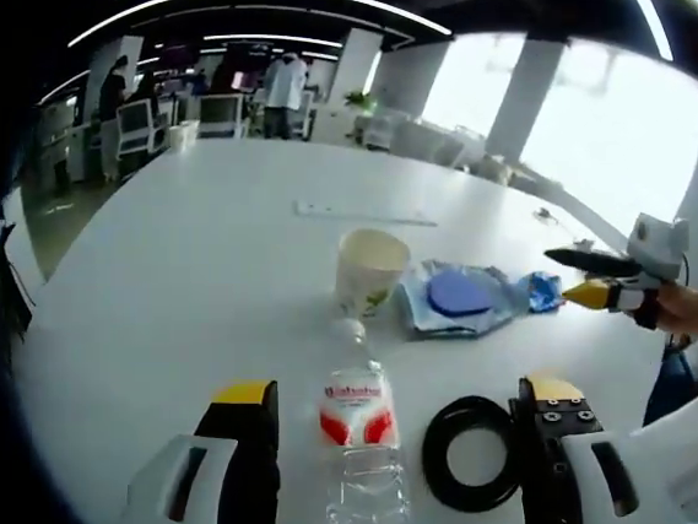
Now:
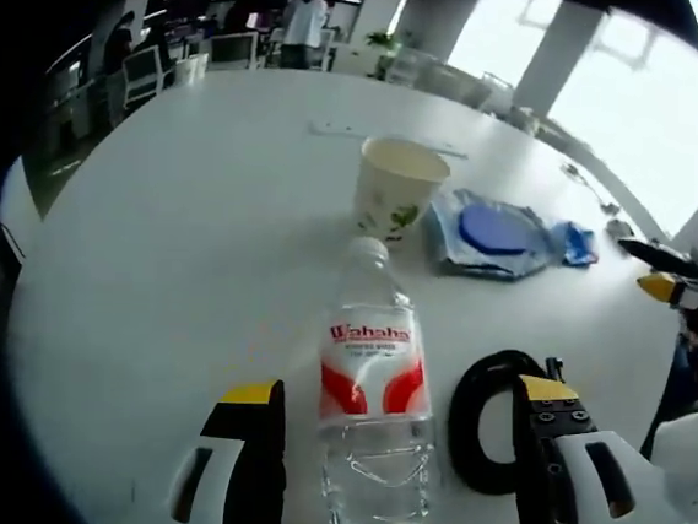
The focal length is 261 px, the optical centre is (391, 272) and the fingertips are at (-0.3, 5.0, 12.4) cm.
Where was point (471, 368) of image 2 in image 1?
[441, 412]
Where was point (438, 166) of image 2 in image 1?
[402, 254]
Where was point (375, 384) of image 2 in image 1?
[357, 424]
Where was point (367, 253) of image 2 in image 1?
[347, 332]
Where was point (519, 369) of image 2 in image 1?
[483, 411]
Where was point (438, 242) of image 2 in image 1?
[407, 314]
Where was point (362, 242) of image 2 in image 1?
[343, 323]
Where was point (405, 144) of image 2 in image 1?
[375, 235]
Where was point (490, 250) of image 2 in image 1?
[455, 313]
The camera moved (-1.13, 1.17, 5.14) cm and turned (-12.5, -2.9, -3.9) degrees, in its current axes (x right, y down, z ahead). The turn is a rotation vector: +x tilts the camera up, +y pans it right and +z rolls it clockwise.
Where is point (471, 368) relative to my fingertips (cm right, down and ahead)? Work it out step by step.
In image 1: (441, 412)
Lens distortion: too large to triangulate
Depth: about 16.8 cm
Right of the camera: about 5.6 cm
Down from the camera: about 6.8 cm
Offset = (right, down, depth) - fingertips = (5.6, 6.8, 16.8) - (-0.3, 5.0, 12.4) = (5.9, 1.8, 4.4) cm
Between the fingers? no
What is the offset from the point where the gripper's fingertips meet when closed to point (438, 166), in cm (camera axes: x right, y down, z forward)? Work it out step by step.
In image 1: (402, 254)
Lens distortion: too large to triangulate
Depth: about 19.8 cm
Right of the camera: about 3.9 cm
Down from the camera: about -8.7 cm
Offset = (right, down, depth) - fingertips = (3.9, -8.7, 19.8) - (-0.3, 5.0, 12.4) = (4.2, -13.7, 7.4) cm
Between the fingers? no
